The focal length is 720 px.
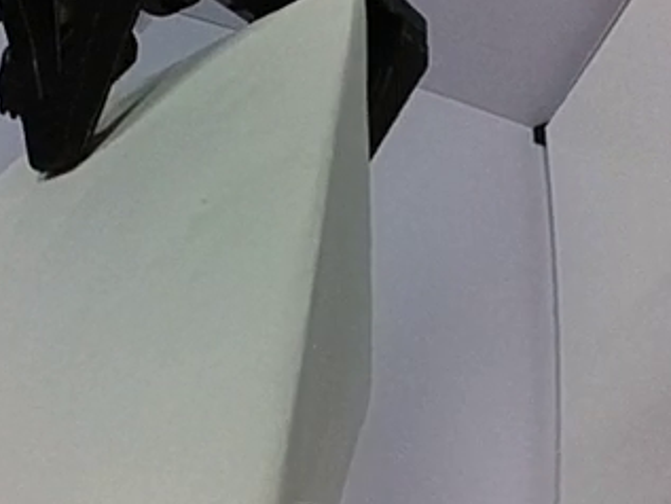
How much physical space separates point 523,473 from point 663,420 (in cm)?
18.5

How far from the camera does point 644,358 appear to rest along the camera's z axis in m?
0.577

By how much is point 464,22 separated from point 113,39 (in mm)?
786

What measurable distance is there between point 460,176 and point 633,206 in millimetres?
262

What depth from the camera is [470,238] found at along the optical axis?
82.7 cm

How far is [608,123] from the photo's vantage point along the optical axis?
0.755 metres

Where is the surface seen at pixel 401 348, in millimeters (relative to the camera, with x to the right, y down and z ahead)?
(66, 97, 719)

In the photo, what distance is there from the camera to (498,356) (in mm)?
743

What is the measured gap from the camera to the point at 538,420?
71.3cm

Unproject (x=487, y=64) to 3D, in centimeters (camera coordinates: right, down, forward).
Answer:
(20.1, -24.1, 90.2)

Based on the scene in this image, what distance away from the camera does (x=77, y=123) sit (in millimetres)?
142

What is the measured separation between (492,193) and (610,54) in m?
0.225

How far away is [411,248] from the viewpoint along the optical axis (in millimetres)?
791

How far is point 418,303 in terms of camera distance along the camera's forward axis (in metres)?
0.754

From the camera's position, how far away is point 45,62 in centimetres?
15.1

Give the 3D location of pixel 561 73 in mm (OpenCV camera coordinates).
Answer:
(298, -228, 890)

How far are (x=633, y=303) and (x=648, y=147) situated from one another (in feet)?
0.512
